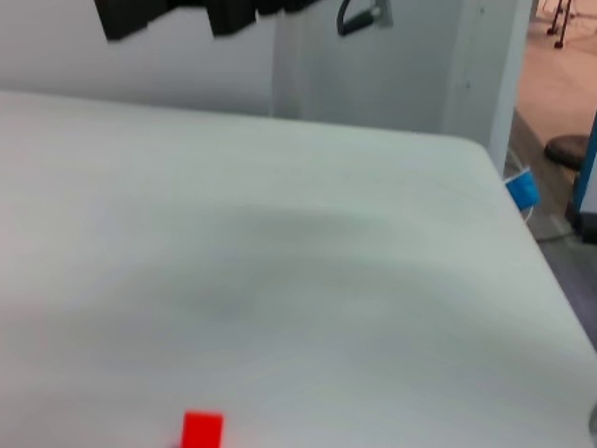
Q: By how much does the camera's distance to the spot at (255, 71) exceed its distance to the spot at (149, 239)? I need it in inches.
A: About 10.7 inches
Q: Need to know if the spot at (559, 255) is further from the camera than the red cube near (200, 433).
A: Yes
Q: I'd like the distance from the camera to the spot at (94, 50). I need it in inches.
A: About 30.4 inches
